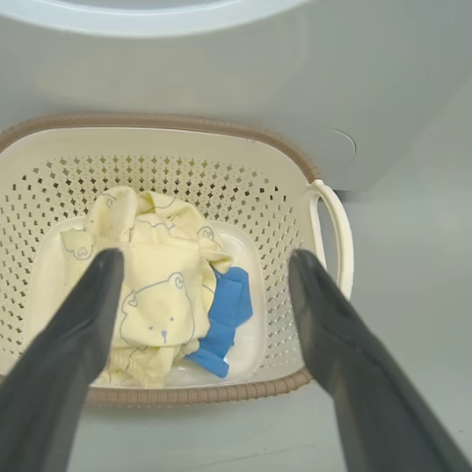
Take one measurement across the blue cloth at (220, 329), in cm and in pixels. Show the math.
Actual size ≈ 9.9 cm
Edge pixels: (206, 370), (241, 269)
Apparent size = √((241 - 206)² + (370 - 269)²) = 107 px
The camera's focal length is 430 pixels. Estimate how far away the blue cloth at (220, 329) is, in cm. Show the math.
Depth = focal length · actual size / apparent size = 430 · 9.9 / 107 = 39.8 cm
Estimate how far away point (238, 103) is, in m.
0.370
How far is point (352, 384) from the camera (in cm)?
7.4
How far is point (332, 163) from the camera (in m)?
0.458
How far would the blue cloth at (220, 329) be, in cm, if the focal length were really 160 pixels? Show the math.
Depth = focal length · actual size / apparent size = 160 · 9.9 / 107 = 14.8 cm
